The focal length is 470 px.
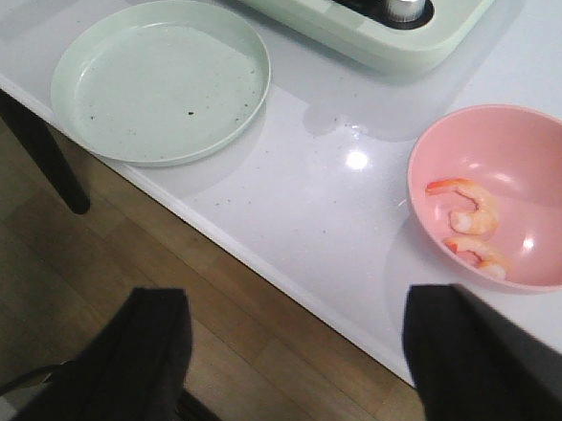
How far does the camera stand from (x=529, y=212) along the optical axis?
1.126ft

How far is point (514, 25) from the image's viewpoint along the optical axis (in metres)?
0.447

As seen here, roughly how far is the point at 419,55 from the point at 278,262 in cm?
19.1

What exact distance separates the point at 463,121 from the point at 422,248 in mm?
95

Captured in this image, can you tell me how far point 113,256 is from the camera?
1203mm

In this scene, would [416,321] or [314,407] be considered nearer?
[416,321]

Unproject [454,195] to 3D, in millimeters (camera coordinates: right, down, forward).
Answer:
(129, -11, 351)

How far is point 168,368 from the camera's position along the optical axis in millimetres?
100

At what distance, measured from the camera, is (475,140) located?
13.44 inches

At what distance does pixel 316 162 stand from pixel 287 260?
0.088 meters

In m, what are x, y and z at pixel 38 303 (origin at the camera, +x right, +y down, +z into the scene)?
(-0.581, 0.223, 1.159)

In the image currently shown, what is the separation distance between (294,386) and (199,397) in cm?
20.4

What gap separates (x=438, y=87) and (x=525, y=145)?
10.4 cm

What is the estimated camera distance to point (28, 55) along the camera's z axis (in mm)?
448

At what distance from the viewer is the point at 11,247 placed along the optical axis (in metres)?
1.234

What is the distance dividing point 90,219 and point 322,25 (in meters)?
1.038

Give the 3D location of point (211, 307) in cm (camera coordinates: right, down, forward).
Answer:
(-16.4, 22.8, 112.0)

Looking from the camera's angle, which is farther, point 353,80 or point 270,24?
point 270,24

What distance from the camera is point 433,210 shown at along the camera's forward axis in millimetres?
345

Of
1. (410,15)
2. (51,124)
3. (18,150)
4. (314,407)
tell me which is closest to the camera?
(410,15)

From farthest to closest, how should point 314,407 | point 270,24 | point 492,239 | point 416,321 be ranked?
point 314,407
point 270,24
point 492,239
point 416,321

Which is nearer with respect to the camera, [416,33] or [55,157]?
[416,33]

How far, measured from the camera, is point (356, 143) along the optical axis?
388 millimetres
